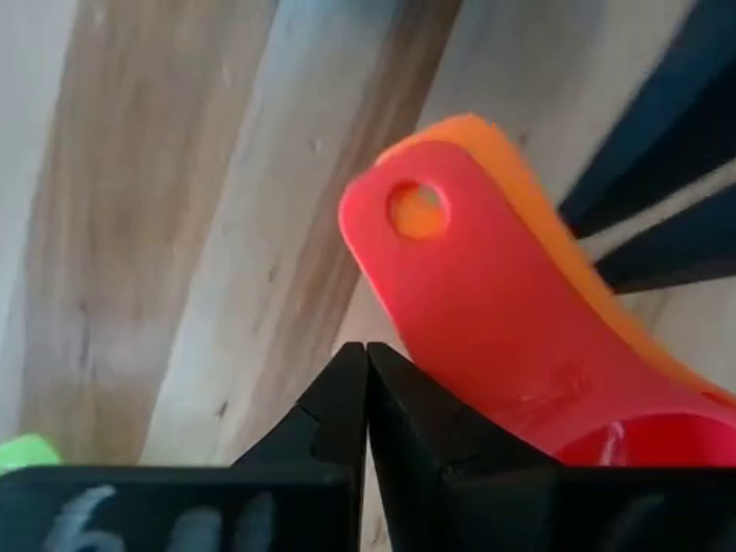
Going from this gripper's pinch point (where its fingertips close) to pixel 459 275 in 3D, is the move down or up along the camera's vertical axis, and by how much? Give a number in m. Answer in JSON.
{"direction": "up", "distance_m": 0.020}

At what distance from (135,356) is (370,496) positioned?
87 mm

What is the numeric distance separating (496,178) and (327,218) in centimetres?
5.4

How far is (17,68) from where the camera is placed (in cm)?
11.1

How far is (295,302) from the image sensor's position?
0.140m

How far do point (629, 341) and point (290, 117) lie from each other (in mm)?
92

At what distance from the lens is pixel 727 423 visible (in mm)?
105

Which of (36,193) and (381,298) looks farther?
(36,193)

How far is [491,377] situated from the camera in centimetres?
9.4

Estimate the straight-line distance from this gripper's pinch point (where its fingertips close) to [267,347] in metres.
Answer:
0.043

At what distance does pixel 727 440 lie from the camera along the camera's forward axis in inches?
4.29

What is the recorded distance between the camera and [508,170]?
0.316 feet

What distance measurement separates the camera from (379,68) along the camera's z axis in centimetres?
12.9

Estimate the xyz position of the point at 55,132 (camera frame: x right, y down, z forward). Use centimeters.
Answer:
(-7.7, -3.6, 11.6)

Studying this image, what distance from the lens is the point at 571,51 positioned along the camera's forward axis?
139 mm

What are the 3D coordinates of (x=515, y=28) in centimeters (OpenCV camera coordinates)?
(3.9, -6.5, 13.4)

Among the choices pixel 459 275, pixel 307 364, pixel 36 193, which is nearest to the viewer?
pixel 459 275

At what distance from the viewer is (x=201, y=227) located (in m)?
0.129

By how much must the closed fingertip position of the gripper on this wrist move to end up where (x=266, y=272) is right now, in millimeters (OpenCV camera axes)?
(-29, -21, 26)

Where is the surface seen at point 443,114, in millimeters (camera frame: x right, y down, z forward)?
(20, -43, 136)

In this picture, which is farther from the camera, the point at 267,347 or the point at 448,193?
the point at 267,347

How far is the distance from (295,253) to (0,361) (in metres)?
0.086

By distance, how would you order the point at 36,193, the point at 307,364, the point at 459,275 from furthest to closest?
the point at 307,364 > the point at 36,193 > the point at 459,275

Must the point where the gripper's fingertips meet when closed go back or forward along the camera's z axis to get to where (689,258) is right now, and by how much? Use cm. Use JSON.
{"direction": "back", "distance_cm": 2.0}

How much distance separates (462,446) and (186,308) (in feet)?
0.309

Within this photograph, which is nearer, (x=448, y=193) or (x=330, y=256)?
(x=448, y=193)

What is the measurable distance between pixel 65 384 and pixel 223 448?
0.160ft
